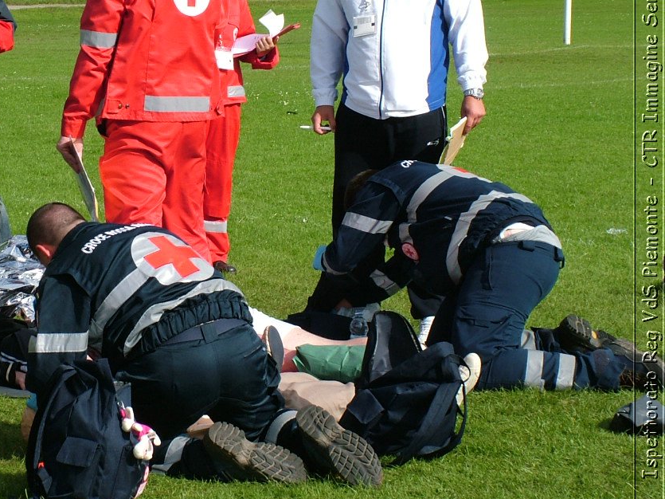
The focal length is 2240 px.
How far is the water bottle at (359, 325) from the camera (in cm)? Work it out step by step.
Edge pixels: (357, 308), (359, 337)
Actual size ≈ 15.8 cm
Size in the image = sqrt((359 - 357)^2 + (337 - 308)^2) = 29 px
Distance = focal length * actual size / size in the image = 2240 * 15.8 / 29 = 1220.4 cm
